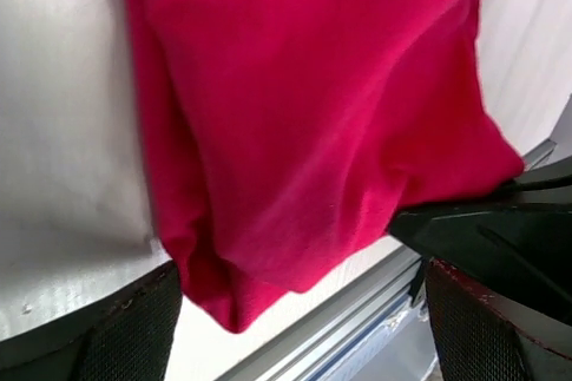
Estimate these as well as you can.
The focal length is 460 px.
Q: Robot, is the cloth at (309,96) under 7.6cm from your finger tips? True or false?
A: true
